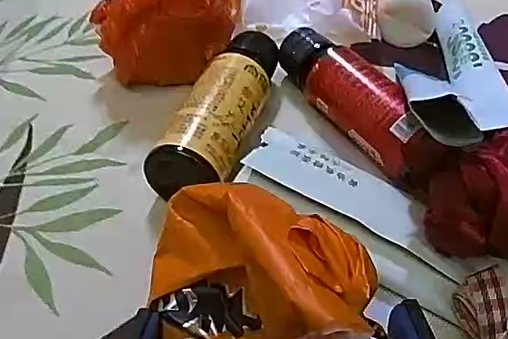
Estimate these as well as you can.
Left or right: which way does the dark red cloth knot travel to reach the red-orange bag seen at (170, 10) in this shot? left
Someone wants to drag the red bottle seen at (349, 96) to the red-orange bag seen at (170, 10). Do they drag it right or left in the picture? left
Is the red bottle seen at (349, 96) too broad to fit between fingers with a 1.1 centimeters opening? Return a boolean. true
